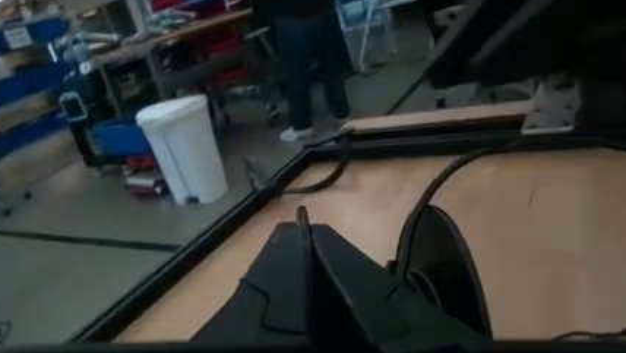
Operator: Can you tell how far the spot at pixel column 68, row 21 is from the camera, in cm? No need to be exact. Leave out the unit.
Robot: 491
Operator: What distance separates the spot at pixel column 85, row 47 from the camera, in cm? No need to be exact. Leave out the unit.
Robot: 365
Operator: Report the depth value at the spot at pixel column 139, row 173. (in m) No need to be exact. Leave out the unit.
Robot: 3.42
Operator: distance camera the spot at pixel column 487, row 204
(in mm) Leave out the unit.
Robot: 471
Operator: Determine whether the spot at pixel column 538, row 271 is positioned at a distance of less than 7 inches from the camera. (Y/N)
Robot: N
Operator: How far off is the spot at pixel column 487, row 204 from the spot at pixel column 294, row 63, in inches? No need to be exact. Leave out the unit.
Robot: 122
